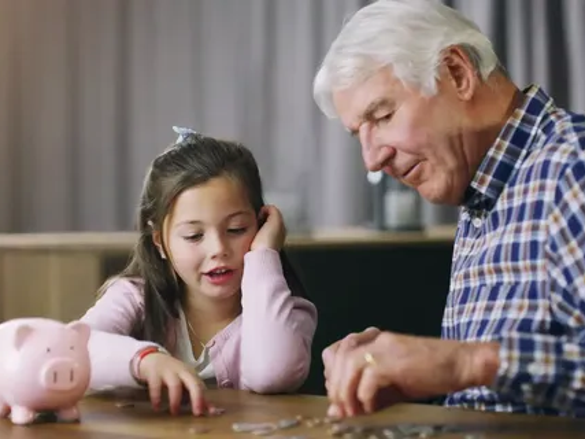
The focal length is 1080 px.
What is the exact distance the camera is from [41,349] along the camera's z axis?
1193mm

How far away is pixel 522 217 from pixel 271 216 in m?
0.53

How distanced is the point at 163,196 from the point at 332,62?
0.46 metres

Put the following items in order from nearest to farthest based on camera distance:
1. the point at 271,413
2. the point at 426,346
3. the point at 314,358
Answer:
1. the point at 426,346
2. the point at 271,413
3. the point at 314,358

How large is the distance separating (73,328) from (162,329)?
542 millimetres

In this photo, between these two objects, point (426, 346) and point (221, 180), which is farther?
point (221, 180)

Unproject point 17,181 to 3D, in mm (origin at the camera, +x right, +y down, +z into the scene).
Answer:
(-819, -112, 3242)

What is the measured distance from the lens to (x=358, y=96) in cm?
140

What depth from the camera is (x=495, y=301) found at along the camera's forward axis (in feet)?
4.43

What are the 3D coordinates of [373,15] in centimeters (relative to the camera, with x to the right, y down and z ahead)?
(11, -26, 140)

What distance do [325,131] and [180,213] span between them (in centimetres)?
134

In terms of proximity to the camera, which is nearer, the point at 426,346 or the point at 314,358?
the point at 426,346

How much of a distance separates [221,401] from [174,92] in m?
2.01

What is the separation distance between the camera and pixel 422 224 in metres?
2.71

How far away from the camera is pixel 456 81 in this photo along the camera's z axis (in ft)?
4.58

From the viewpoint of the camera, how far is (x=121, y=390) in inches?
56.6

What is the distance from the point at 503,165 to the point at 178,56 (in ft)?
6.59

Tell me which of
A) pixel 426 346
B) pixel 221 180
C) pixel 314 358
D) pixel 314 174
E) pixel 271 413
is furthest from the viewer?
pixel 314 174

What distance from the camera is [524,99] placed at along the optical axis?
1.41m

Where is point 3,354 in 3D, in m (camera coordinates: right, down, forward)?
(-0.32, 0.15, 1.21)

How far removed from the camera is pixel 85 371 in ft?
4.02

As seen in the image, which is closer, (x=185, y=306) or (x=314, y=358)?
(x=185, y=306)

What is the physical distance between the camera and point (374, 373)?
104 centimetres
